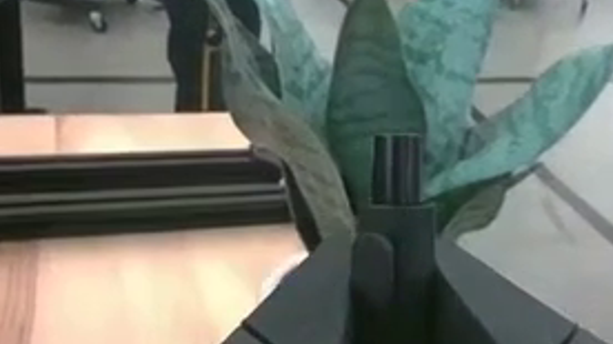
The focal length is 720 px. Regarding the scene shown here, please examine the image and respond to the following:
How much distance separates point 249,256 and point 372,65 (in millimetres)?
247

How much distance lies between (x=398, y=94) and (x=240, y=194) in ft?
0.865

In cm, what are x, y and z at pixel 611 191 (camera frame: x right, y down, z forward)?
(104.6, 6.7, 245.2)

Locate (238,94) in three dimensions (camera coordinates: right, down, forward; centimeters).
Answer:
(-2.2, -2.5, 23.3)

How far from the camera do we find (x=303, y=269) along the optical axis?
0.092 meters

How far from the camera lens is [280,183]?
512mm

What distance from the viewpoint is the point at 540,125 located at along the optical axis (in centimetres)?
23.4

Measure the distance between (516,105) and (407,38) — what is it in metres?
0.055

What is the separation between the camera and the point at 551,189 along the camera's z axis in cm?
240.6

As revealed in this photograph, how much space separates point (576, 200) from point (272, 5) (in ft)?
7.493

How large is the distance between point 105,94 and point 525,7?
2.704 m

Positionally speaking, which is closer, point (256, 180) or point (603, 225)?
point (256, 180)

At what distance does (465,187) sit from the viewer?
0.795ft

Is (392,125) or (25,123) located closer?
(392,125)

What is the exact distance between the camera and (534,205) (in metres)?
2.304

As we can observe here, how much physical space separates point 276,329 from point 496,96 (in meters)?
3.076

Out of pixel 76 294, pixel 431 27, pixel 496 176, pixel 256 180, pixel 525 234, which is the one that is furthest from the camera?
pixel 525 234

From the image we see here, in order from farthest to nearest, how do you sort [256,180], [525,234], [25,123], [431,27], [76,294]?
[525,234], [25,123], [256,180], [76,294], [431,27]

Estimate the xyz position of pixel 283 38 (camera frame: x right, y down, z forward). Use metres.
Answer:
(-0.009, -0.049, 0.263)

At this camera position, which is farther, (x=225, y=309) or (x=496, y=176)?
(x=225, y=309)

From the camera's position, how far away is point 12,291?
40.6cm

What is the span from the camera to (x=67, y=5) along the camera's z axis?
3.395 m

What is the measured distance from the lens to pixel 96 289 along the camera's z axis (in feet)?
1.366
